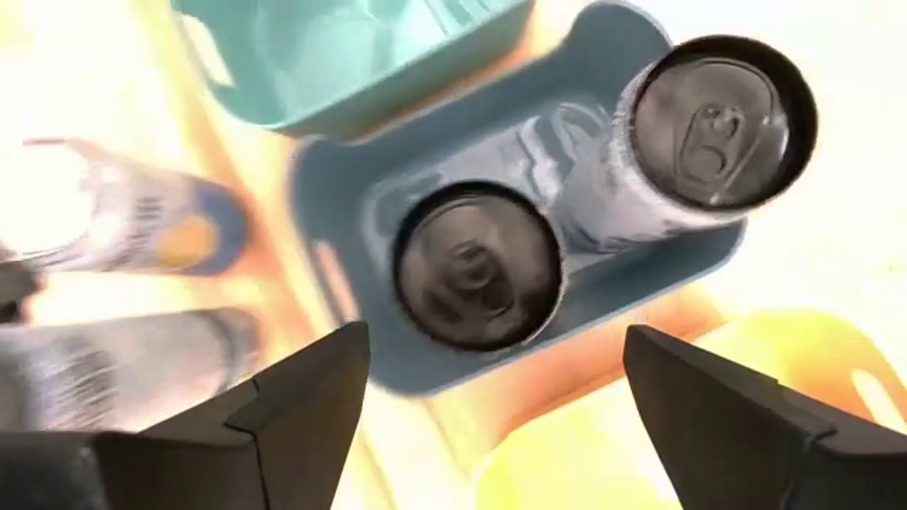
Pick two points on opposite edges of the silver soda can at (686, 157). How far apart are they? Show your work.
Actual span ≈ 5.1 cm
Edges: (634, 79), (729, 223)
Apparent span = sqrt((729 - 634)^2 + (223 - 79)^2) = 173 px
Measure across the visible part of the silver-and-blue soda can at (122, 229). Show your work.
Actual span ≈ 5.4 cm
Edges: (121, 269), (125, 157)
Apparent span = sqrt((125 - 121)^2 + (269 - 157)^2) = 112 px
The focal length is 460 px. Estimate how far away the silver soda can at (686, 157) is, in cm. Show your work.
Distance from the camera = focal length * actual span / apparent span = 460 * 5.1 / 173 = 13.6 cm
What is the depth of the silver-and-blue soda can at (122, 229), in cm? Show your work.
Distance from the camera = focal length * actual span / apparent span = 460 * 5.4 / 112 = 22.2 cm
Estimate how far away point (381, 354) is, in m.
0.241
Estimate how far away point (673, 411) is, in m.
0.086
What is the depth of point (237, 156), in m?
0.317
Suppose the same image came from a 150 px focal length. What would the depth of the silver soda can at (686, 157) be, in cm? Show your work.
Distance from the camera = focal length * actual span / apparent span = 150 * 5.1 / 173 = 4.4 cm
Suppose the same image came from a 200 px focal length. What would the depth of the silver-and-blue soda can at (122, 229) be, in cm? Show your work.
Distance from the camera = focal length * actual span / apparent span = 200 * 5.4 / 112 = 9.6 cm
